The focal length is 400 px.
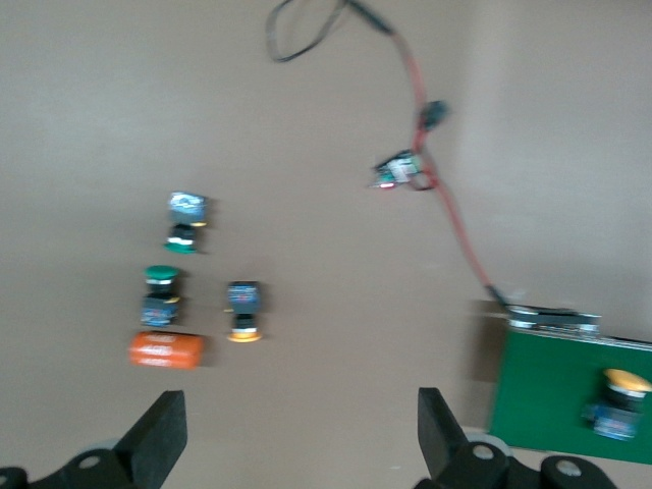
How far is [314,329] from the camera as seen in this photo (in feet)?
1.81

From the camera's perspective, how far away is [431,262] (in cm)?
53.6

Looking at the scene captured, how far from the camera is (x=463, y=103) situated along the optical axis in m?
0.50

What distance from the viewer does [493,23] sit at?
489 mm

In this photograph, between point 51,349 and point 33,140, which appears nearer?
point 33,140

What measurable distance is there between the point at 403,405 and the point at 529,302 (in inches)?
9.03

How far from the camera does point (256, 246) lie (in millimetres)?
537

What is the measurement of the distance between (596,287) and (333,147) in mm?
407

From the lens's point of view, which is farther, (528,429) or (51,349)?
(51,349)

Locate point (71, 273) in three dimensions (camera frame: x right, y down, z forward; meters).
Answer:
(-0.359, 0.034, 0.546)

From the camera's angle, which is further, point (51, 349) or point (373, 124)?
point (51, 349)

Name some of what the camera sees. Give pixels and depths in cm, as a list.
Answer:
- small circuit board (396, 169): 50.7 cm

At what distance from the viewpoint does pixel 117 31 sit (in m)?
0.50

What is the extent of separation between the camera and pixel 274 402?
570 millimetres

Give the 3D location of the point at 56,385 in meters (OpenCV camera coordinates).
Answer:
(-0.398, 0.199, 0.570)

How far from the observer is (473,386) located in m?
0.56

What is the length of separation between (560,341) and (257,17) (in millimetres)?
551

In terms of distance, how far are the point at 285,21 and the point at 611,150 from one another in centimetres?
45.1
